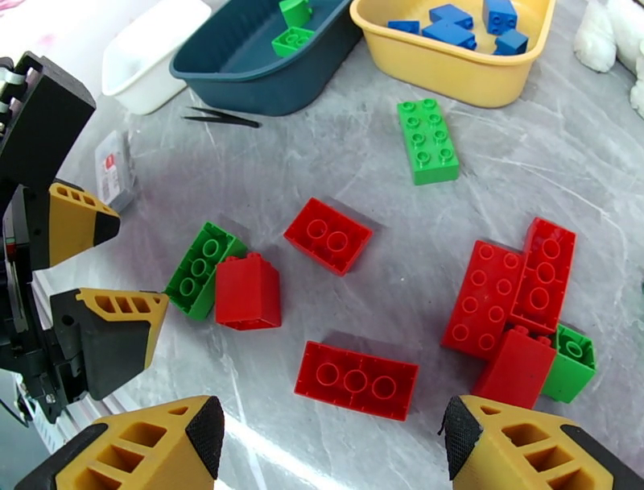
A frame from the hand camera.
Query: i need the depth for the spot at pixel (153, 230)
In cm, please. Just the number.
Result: 27.6
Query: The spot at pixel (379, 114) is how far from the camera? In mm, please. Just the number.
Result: 260
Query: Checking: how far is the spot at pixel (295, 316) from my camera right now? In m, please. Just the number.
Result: 0.217
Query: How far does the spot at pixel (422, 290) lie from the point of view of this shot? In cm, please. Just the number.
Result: 20.4
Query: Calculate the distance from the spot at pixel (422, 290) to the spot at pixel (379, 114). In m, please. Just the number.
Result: 0.146
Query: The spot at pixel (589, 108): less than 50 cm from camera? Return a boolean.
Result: True
